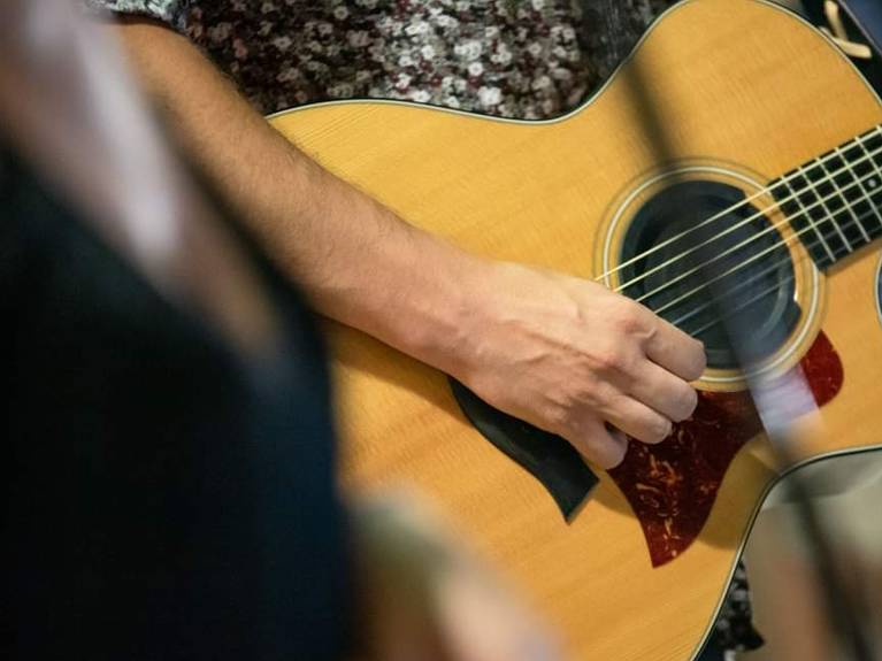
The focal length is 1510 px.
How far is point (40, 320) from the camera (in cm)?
49.9
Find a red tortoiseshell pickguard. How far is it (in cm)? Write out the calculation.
Position in the image: (704, 456)
Edges: (637, 519), (830, 344)
Span in the image = √((830 − 637)² + (519 − 344)²) = 261 px
Physical span ≈ 14.9 cm
Depth = focal length × physical span ÷ span in the image = 1510 × 14.9 ÷ 261 = 86.2 cm
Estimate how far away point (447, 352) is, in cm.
82.5
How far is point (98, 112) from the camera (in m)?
0.470
